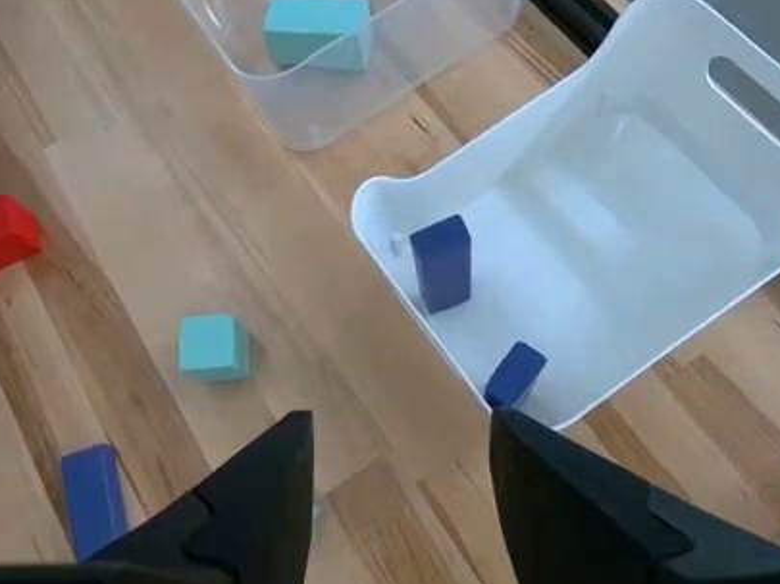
- the purple block seen at (443, 239) horizontal side vs hand: Right
- gripper lateral delta to the teal cube seen at (212, 345): Left by 3 in
- jaw tips to the teal cube seen at (212, 345) forward along the tool axis: 8 in
